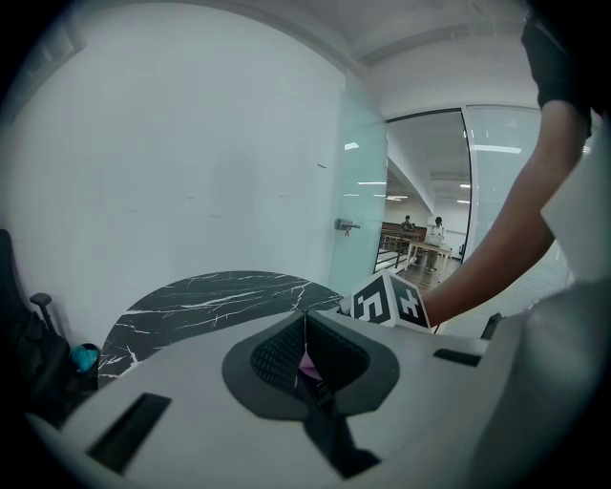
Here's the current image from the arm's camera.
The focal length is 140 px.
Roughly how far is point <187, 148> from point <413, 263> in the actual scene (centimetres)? 515.5cm
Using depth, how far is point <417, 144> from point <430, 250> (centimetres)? 293.3cm
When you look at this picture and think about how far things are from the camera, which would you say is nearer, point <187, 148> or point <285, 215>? point <187, 148>
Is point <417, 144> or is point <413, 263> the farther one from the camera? point <413, 263>
